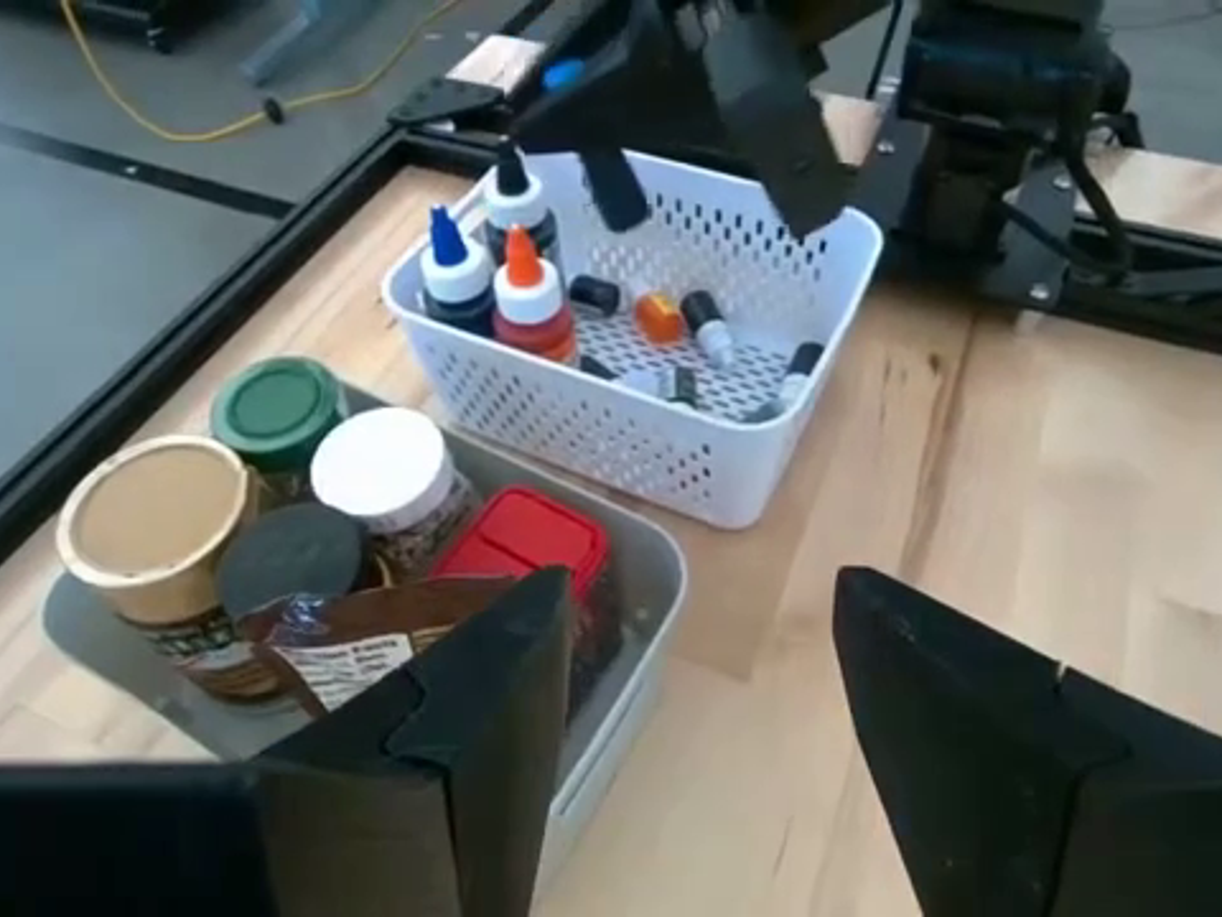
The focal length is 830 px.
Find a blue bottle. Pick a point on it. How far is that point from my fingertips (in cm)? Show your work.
Where the fingertips would meet: pixel (709, 610), depth ≈ 11.0 cm
Blue bottle: pixel (459, 271), depth ≈ 34.8 cm
Forward = object depth − fingertip depth = 34.8 − 11.0 = 23.8 cm
Right of the fingertips ≈ -8.3 cm
Down from the fingertips ≈ -10.1 cm
Distance = √(forward² + right² + down²) = √(23.8² + (-8.3)² + (-10.1)²) = 27.2 cm
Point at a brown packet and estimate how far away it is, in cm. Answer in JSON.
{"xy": [329, 640], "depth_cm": 23.2}
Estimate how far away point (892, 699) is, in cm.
8.7
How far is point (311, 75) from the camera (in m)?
2.384
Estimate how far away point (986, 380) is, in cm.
42.9
